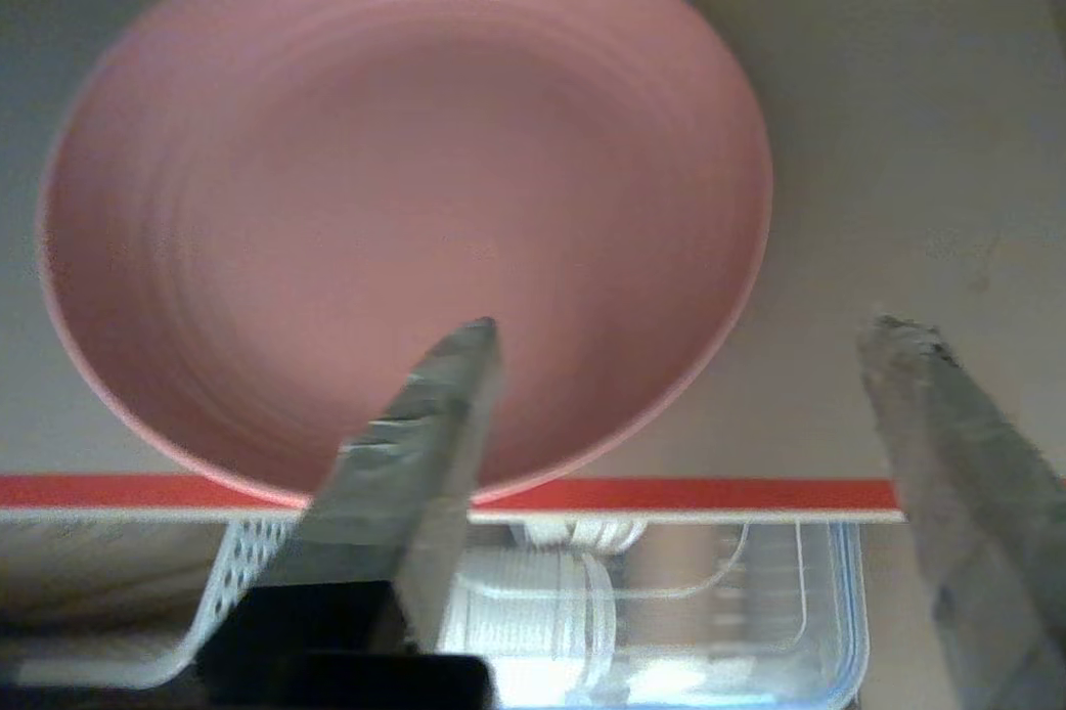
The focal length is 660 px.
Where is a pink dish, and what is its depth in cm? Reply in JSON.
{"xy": [385, 225], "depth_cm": 21.5}
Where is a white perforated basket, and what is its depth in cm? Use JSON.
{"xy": [222, 572], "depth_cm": 39.1}
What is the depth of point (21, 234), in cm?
20.8
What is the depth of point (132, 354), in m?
0.173
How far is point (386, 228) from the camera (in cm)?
21.4
